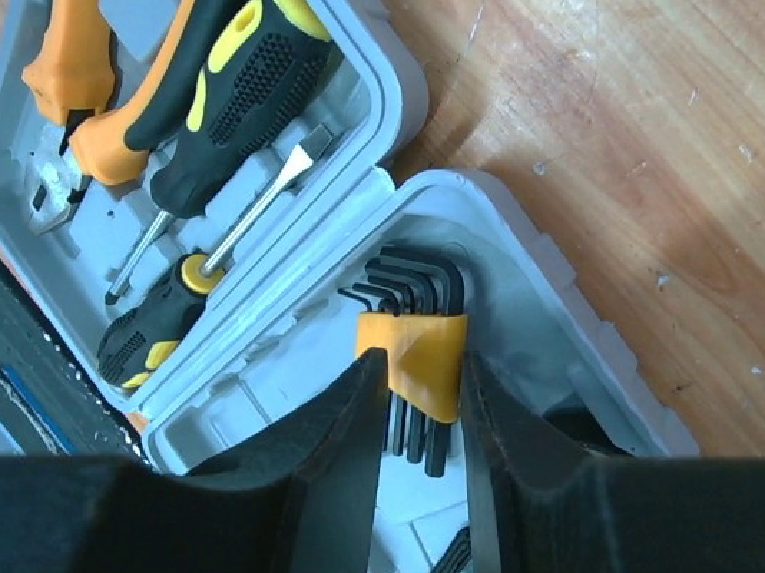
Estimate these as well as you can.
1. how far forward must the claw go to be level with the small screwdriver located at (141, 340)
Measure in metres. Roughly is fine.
0.04
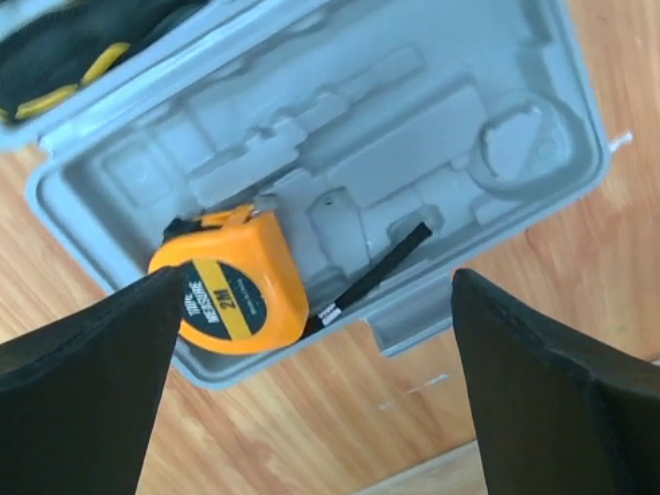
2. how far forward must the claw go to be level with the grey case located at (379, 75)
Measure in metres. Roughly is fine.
0.09
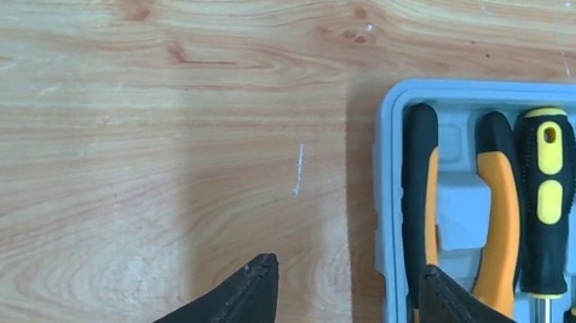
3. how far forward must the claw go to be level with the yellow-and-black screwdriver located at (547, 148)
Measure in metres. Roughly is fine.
0.07
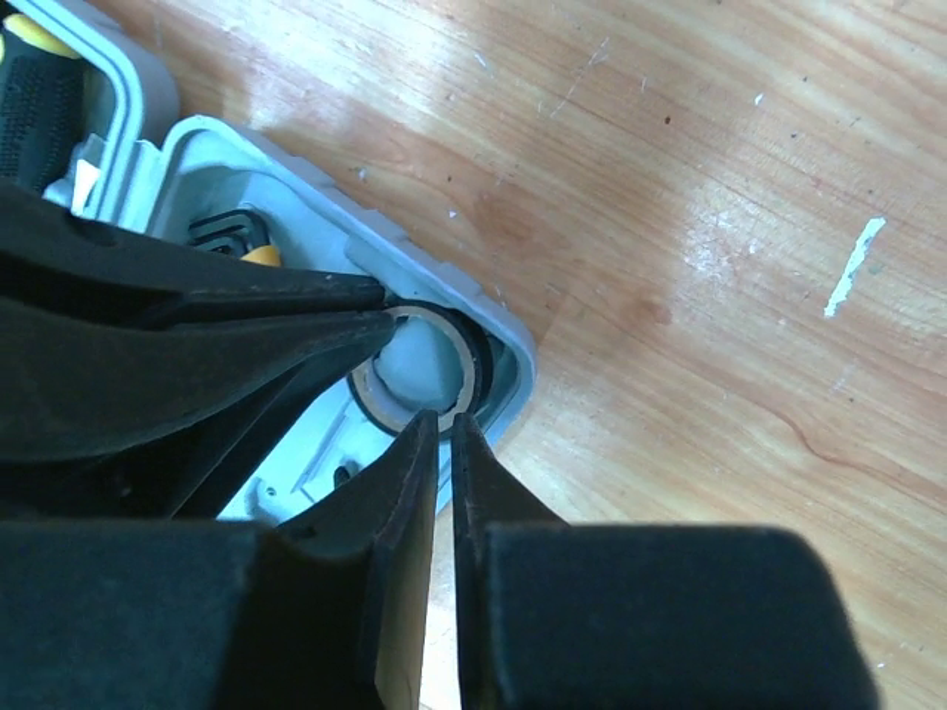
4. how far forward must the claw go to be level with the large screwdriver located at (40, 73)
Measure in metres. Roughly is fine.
0.08
